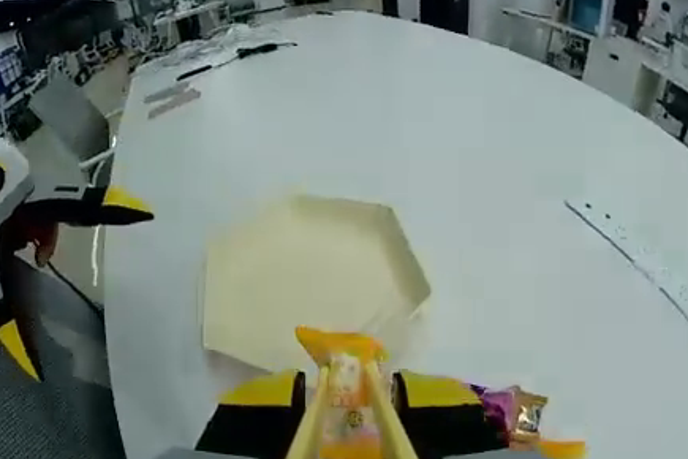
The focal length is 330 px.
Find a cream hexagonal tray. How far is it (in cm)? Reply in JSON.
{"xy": [312, 279], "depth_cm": 32.2}
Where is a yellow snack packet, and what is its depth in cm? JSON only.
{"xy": [345, 367], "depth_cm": 12.8}
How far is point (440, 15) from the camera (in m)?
2.25
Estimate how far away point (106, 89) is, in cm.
359.5
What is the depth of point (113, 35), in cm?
416.5
